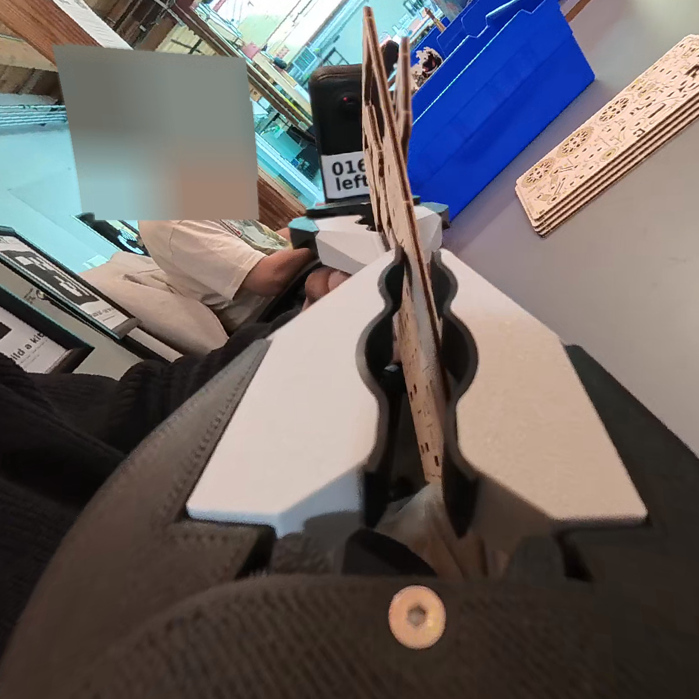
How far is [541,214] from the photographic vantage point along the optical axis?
0.312 m

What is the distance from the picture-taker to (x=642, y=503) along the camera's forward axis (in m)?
0.063

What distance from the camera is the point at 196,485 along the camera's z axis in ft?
0.244

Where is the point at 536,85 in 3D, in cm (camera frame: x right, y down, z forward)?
(18.7, -26.2, 40.8)

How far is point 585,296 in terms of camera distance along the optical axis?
0.245 m

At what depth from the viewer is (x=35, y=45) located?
1656mm

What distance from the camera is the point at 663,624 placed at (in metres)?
0.049

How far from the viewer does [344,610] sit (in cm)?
5.5

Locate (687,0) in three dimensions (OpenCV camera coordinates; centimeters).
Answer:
(31.3, -32.3, 35.1)

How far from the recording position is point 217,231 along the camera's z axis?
117.5 cm

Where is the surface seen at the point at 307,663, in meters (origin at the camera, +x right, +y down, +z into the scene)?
(-0.003, 0.030, 0.052)

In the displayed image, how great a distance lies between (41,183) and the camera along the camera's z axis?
4.510 meters
